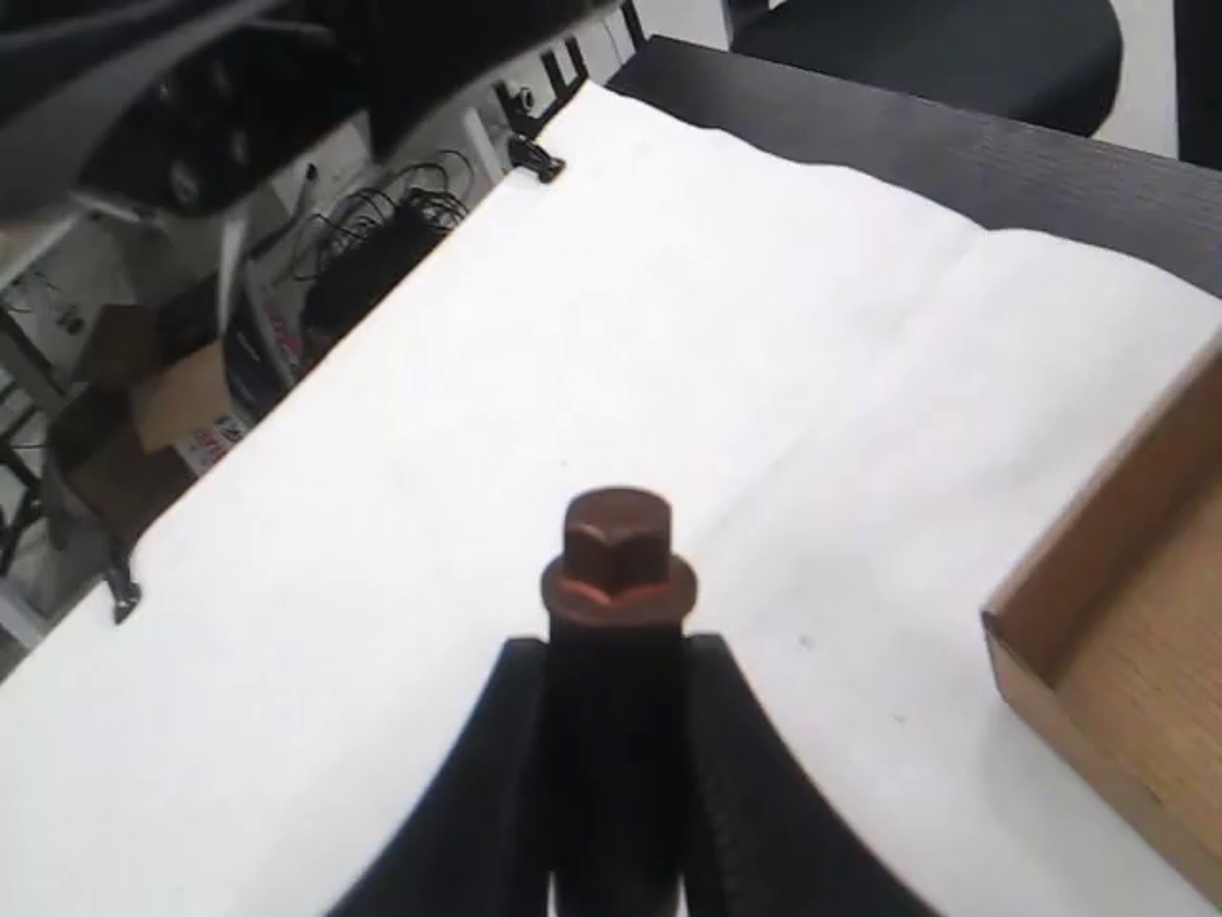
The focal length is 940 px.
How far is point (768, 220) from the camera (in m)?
0.534
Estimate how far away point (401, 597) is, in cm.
44.9
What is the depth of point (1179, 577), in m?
0.300
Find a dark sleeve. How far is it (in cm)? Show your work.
Location: (615, 767)
Edge pixels: (545, 701), (684, 703)
Span in pixels = sqrt((684 - 545)^2 + (703 - 701)^2) = 139 px
Actual span: about 1.5 cm
Depth = focal length * actual span / span in pixels = 940 * 1.5 / 139 = 10.1 cm
